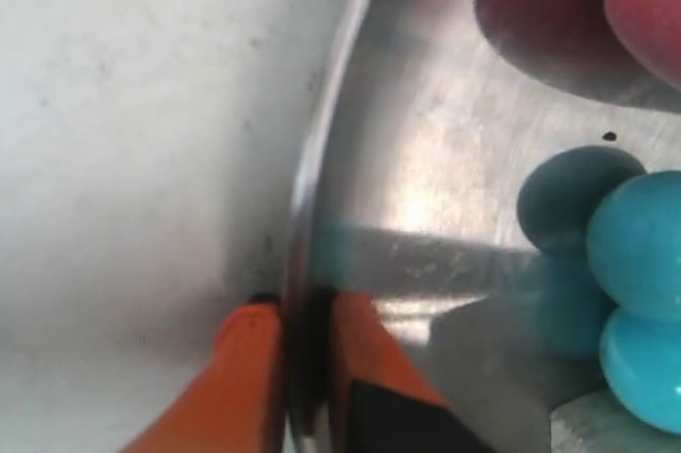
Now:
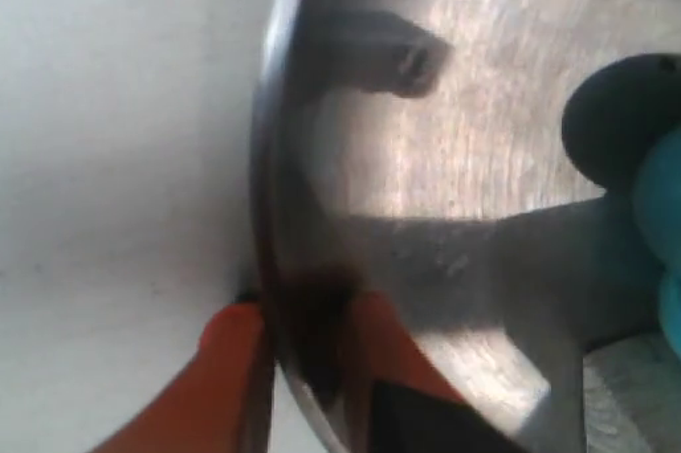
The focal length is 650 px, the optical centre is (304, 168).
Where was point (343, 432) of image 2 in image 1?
on the gripper
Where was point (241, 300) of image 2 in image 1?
on the gripper
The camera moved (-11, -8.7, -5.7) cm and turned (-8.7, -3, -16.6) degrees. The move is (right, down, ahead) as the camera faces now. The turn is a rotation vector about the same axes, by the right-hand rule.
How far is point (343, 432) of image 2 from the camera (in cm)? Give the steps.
In image 1: it moves with the camera, so can't triangulate
Depth by eye ~ 11.7 cm
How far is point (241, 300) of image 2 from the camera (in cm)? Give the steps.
In image 1: it moves with the camera, so can't triangulate
Depth by eye ~ 11.6 cm
